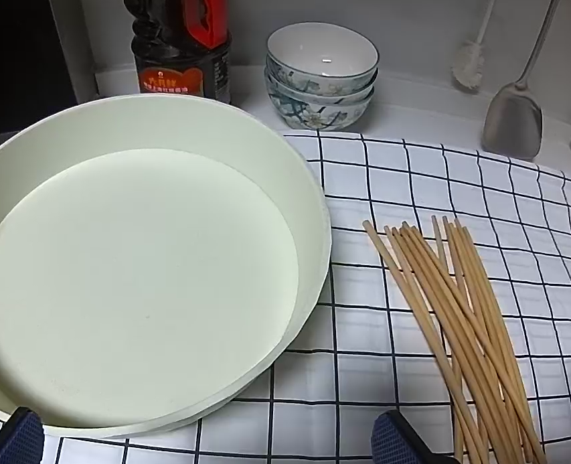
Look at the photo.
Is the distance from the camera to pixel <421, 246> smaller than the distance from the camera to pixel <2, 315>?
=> No
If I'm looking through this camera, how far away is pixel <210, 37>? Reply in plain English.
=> It's 35.9 cm away.
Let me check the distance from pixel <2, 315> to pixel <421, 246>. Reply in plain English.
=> Roughly 35.7 cm in a straight line.
